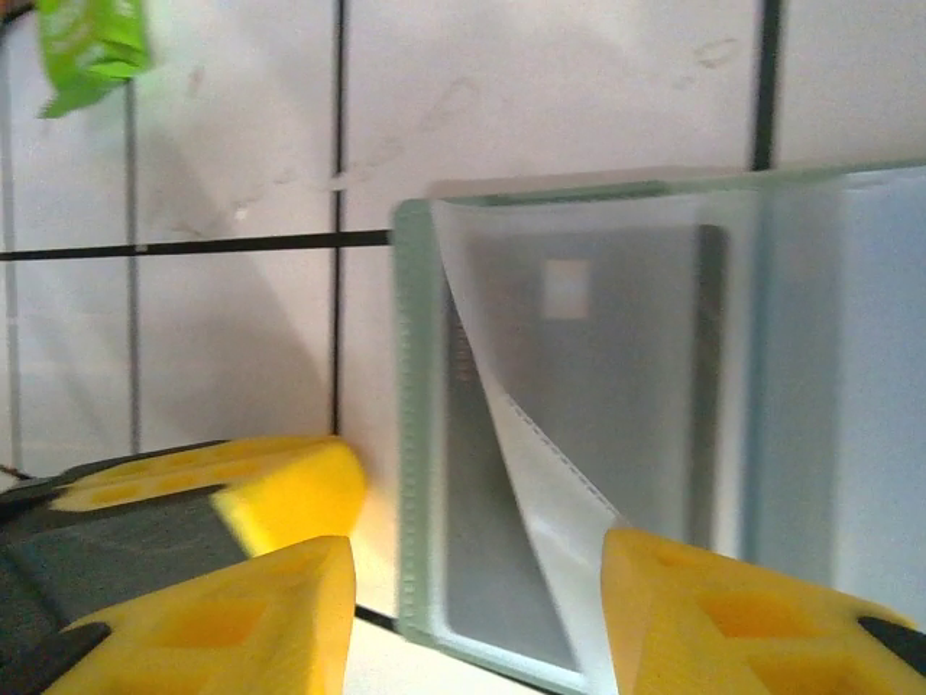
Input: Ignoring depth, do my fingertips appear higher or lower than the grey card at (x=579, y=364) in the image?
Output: lower
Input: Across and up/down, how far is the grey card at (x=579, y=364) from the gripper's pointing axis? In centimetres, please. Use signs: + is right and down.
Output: (2.0, -2.3)
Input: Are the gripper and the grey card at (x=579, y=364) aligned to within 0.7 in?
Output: no
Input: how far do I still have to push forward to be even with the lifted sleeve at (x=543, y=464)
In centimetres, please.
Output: 2.3
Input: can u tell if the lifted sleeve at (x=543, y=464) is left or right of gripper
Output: right
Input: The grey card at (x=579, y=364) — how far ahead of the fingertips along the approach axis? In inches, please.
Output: 1.1
